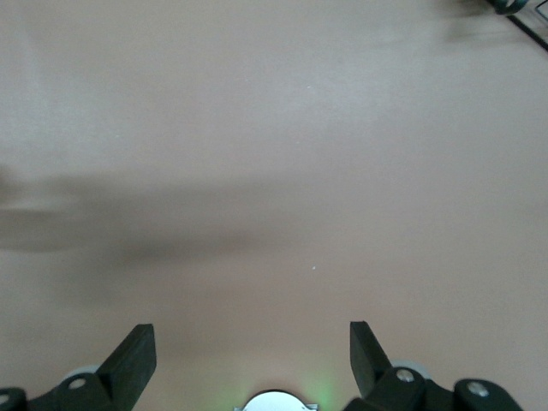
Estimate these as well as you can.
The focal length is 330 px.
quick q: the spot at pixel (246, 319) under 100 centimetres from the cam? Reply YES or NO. YES
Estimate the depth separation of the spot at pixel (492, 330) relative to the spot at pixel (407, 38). 12.1 centimetres
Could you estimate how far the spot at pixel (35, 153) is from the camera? 61.3 centimetres
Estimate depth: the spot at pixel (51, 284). 67.6 centimetres
